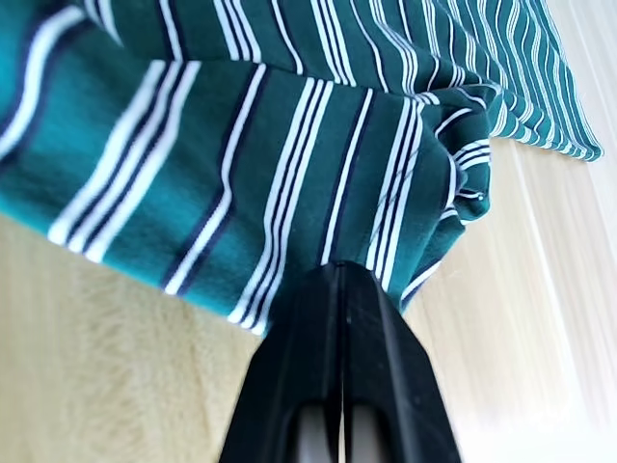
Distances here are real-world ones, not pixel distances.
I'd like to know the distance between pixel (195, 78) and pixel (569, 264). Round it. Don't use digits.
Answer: Twelve inches.
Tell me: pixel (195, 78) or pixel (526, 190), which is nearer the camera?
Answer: Pixel (195, 78).
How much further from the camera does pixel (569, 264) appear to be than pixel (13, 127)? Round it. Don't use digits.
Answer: Seven inches.
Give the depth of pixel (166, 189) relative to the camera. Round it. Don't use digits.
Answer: Three inches.
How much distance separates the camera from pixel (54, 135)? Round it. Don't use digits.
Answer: Three inches.
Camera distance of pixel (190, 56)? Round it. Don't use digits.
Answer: Three inches.
